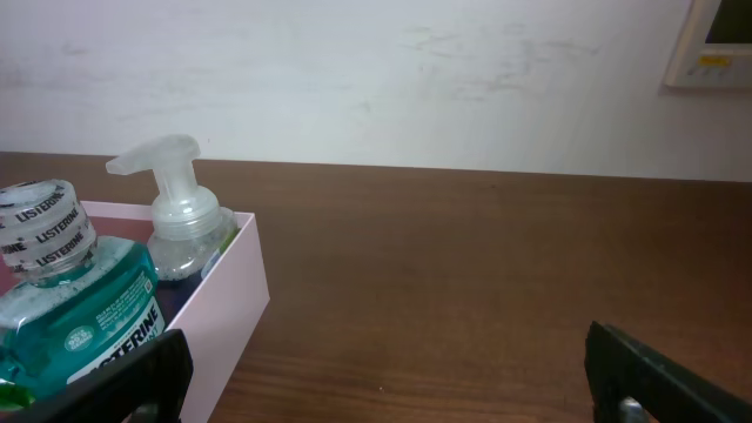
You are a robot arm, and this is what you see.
Relative to the gripper, how far over to the left or right is the teal mouthwash bottle at (71, 323)?
[1] right: 0.131 m [2] left: 0.131 m
-> 2
